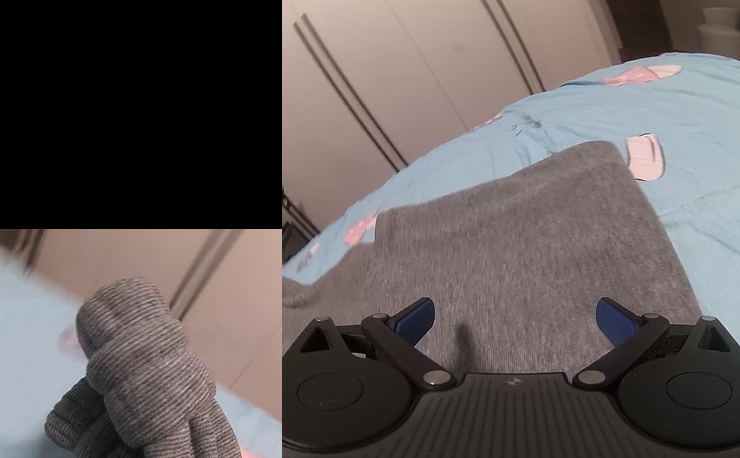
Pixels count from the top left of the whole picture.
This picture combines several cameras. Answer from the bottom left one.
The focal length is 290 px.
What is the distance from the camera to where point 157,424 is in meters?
0.075

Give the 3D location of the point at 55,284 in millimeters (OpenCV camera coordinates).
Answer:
(-415, -299, 1336)

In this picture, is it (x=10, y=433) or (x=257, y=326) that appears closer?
(x=10, y=433)

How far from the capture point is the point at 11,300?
44.1 cm

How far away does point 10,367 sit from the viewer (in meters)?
0.326

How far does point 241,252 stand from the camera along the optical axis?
1.054 meters

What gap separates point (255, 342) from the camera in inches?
45.85

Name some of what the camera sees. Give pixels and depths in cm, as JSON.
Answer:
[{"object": "grey pants", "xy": [155, 397], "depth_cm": 7.7}]

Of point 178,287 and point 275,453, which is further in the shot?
point 178,287

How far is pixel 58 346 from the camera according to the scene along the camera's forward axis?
39.9cm

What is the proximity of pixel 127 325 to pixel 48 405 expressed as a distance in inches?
9.75

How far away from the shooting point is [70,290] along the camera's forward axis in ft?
4.373

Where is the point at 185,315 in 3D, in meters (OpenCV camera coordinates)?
(0.189, -0.125, 1.225)

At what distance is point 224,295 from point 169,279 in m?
0.239

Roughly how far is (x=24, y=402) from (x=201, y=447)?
26.1 cm

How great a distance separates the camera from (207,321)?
1.203 m

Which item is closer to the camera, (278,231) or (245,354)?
(278,231)

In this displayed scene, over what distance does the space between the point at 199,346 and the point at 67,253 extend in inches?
29.45
